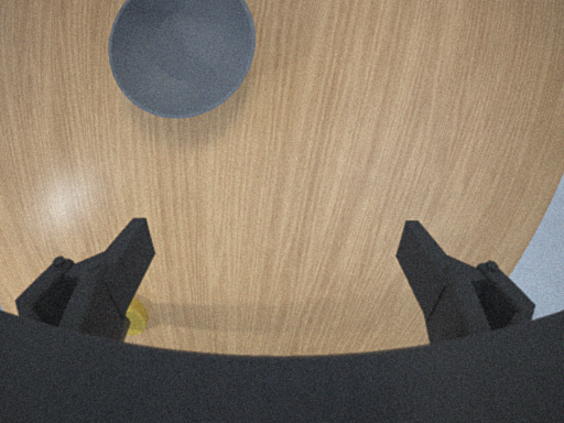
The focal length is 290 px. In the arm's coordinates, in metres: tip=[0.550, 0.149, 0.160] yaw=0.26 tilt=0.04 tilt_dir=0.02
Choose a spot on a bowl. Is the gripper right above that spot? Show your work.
Bowl: pixel (181, 53)
Where the gripper would land: (270, 125)
Offset right in the image ~ -0.078 m
Offset up in the image ~ 0.070 m
Image right, in the arm's axes = (cos(yaw), sin(yaw)) = (cos(0.26), sin(0.26)) = (0.966, 0.257)
Image up, in the arm's axes = (-sin(yaw), cos(yaw)) = (-0.257, 0.966)
Move = offset right * image right + offset up * image up = -0.078 * (0.966, 0.257) + 0.070 * (-0.257, 0.966) = (-0.093, 0.048) m
Goal = tip + move = (0.550, 0.149) + (-0.093, 0.048) = (0.457, 0.197) m
Length of the move = sqrt((-0.093)**2 + 0.048**2) = 0.105 m
Lined up (within 0.02 m)? 0.105 >= 0.02, so no
